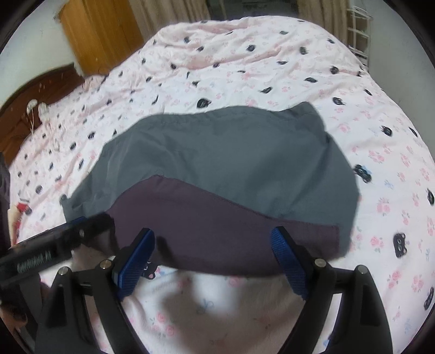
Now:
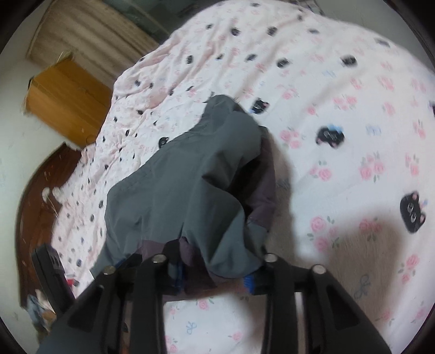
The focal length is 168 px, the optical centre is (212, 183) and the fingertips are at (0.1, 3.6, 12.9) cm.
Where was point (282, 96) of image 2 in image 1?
[337, 127]
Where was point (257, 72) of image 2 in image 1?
[317, 95]
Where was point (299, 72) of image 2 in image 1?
[352, 117]
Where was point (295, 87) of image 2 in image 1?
[349, 126]
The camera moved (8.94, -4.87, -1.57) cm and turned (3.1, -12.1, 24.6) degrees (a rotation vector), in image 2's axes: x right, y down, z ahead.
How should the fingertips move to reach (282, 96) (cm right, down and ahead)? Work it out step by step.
In image 1: (337, 127)
Lens distortion: too large to triangulate
Estimated depth ≈ 17.9 cm
Right of the camera ≈ 8.8 cm
Down from the camera ≈ -10.9 cm
From the fingertips = (right, down, depth) - fingertips = (8.8, -10.9, 17.9) - (0.1, 3.6, 12.9) = (8.7, -14.5, 5.0) cm
If I closed now, would that point be between the fingertips? no
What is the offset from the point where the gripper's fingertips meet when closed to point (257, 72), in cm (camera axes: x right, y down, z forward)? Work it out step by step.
In image 1: (317, 95)
Lens distortion: too large to triangulate
Estimated depth ≈ 23.5 cm
Right of the camera ≈ 7.6 cm
Down from the camera ≈ -19.0 cm
From the fingertips = (right, down, depth) - fingertips = (7.6, -19.0, 23.5) - (0.1, 3.6, 12.9) = (7.5, -22.6, 10.6) cm
If I closed now, would that point be between the fingertips? no
